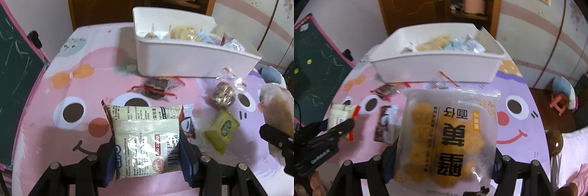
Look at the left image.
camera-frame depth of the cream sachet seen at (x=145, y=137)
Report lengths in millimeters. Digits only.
99
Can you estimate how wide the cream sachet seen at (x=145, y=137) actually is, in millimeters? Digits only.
50
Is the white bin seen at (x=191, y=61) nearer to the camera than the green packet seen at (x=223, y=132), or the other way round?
green packet
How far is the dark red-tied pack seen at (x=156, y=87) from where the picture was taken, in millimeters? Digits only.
213
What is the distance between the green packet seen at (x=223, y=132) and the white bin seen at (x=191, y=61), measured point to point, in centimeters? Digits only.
14.0
